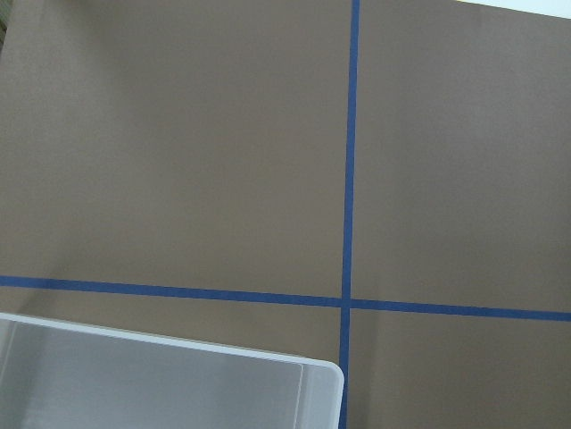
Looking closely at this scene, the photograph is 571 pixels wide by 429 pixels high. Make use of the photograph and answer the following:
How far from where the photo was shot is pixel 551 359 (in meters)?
0.47

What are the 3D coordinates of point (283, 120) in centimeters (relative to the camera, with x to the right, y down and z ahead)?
(-0.3, -11.3, 48.5)

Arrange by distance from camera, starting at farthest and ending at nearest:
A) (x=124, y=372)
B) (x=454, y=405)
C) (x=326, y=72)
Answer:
(x=326, y=72) → (x=454, y=405) → (x=124, y=372)

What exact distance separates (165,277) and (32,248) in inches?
5.39

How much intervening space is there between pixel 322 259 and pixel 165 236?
0.563 feet

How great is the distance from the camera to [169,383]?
41.4cm

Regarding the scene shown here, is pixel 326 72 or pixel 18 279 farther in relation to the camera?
pixel 326 72

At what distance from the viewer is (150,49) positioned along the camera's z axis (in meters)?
0.48

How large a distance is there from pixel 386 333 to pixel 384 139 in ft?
0.73

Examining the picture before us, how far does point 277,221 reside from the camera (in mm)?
461

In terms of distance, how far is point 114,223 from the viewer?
0.44 meters

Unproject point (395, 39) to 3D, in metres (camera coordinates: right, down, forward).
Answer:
(0.139, -0.224, 0.524)

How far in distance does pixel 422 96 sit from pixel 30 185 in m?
0.46

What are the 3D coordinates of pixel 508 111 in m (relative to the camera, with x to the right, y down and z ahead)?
(0.281, -0.133, 0.523)

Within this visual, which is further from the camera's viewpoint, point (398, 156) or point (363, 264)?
point (398, 156)

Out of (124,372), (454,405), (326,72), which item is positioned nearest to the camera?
(124,372)

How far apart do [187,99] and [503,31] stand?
0.42 metres

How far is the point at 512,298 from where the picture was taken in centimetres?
47.6

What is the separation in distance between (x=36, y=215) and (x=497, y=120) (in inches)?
21.45

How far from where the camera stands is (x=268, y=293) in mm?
444

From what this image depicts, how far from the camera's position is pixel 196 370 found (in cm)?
41.9

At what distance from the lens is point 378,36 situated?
522mm

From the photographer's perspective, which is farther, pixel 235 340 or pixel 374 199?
pixel 374 199
